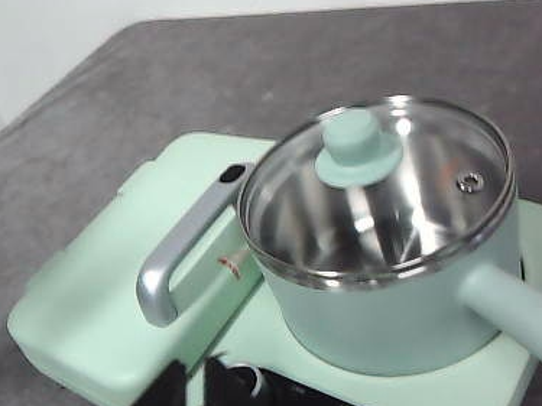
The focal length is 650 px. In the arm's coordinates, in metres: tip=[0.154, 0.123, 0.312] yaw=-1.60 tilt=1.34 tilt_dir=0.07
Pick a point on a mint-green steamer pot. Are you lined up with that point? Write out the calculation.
Mint-green steamer pot: at (398, 298)
Spot straight below the gripper: below the image
Error right in the image ≈ 0.046 m
Error up in the image ≈ 0.171 m
Image right, in the arm's axes = (cos(yaw), sin(yaw)) = (cos(-1.60), sin(-1.60)) = (-0.029, -1.000)
Image up, in the arm's axes = (-sin(yaw), cos(yaw)) = (1.000, -0.029)
Move = error right · image right + error up · image up = 0.046 · (-0.029, -1.000) + 0.171 · (1.000, -0.029) = (0.170, -0.051) m
New position = tip + move = (0.154, 0.123) + (0.170, -0.051) = (0.324, 0.072) m
Distance to move = √(0.170² + (-0.051)²) = 0.177 m
Lined up (within 0.02 m)? 0.177 ≥ 0.02, so no
